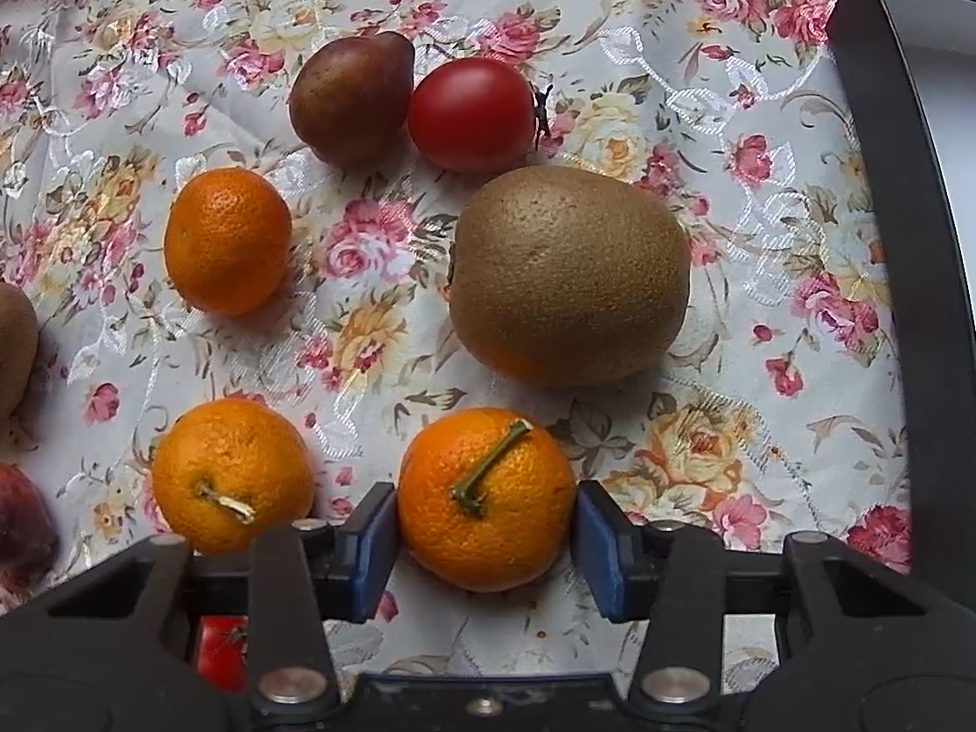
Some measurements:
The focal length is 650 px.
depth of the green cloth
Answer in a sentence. I don't see the green cloth anywhere in the frame.
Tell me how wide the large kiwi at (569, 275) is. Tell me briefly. Edge to edge, the large kiwi at (569, 275) spans 0.052 meters.
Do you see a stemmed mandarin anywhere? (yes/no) Yes.
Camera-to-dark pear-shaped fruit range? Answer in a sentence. The dark pear-shaped fruit lies at roughly 0.159 meters from the camera.
